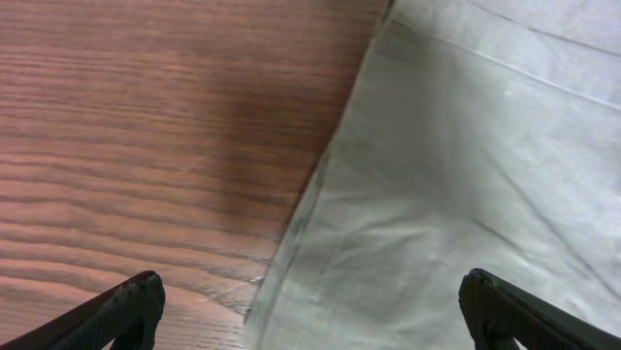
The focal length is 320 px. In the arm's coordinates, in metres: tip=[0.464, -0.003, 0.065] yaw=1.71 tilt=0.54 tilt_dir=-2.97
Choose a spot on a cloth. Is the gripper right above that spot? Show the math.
Cloth: pixel (467, 180)
Spot straight below the gripper: (314, 250)
Offset right in the picture ~ 0.081 m
Offset up in the picture ~ 0.038 m
Picture right, in the arm's axes = (cos(yaw), sin(yaw)) = (cos(1.71), sin(1.71)) = (-0.139, 0.990)
Picture up, in the arm's axes = (-sin(yaw), cos(yaw)) = (-0.990, -0.139)
Move = offset right * picture right + offset up * picture up = 0.081 * (-0.139, 0.990) + 0.038 * (-0.990, -0.139) = (-0.049, 0.075) m
Target = tip + move = (0.464, -0.003) + (-0.049, 0.075) = (0.415, 0.072) m
Length of the move = sqrt((-0.049)**2 + 0.075**2) = 0.090 m
Lined up (within 0.02 m)? 0.090 >= 0.02, so no
